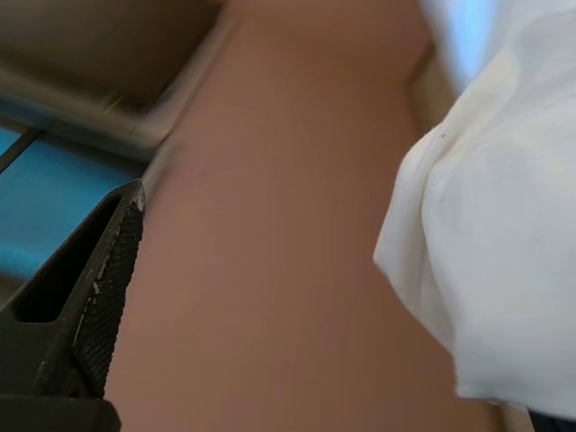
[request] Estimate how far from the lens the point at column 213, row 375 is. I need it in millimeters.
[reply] around 917 mm
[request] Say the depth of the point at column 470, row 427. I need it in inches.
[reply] around 41.6 in
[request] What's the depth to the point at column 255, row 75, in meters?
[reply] around 1.873 m
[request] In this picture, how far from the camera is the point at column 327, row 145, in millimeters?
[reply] around 1700 mm
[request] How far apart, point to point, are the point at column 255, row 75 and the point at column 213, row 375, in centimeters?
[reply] around 132.7 cm
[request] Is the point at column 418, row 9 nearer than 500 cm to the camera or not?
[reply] yep
